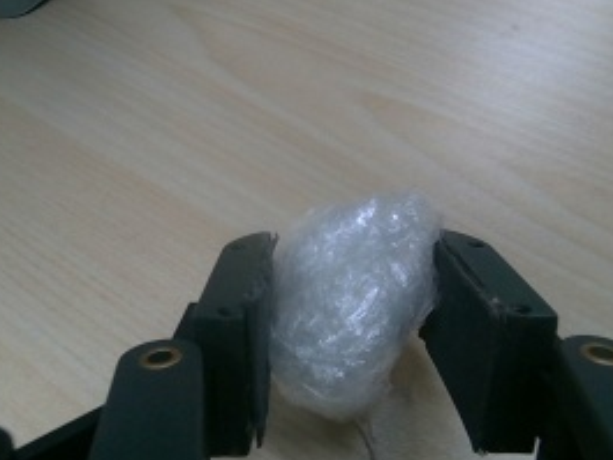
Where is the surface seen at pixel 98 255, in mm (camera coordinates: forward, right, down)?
(134, -56, 7)

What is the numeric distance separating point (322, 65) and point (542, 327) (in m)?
0.130

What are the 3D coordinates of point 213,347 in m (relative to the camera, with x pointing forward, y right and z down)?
(0.072, -0.013, 0.017)

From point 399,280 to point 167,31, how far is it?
5.64 inches

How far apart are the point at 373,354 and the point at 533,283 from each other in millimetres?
68

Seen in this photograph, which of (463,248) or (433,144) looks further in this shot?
(433,144)

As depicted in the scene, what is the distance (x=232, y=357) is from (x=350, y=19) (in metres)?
0.156

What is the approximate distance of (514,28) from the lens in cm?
19.0

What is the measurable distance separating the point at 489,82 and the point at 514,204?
0.052 m

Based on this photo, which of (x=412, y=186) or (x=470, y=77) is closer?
(x=412, y=186)

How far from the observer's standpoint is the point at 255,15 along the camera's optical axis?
0.628 feet

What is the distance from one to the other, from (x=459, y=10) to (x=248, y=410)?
0.178m

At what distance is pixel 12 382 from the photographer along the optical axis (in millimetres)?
116

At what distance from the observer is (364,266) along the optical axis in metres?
0.092

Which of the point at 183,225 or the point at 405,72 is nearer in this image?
the point at 183,225

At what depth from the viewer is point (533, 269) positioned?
0.440ft

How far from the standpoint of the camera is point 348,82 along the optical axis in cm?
17.2

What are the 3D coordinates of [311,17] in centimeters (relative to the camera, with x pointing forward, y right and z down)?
(19.1, 0.2, -8.1)

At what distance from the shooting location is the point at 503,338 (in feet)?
0.234

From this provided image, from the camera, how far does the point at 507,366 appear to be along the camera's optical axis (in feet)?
0.238

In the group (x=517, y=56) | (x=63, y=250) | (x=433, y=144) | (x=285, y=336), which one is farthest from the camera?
(x=517, y=56)

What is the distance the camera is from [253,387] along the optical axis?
0.249ft

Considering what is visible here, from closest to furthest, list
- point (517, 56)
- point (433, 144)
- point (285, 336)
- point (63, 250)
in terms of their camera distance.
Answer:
point (285, 336), point (63, 250), point (433, 144), point (517, 56)
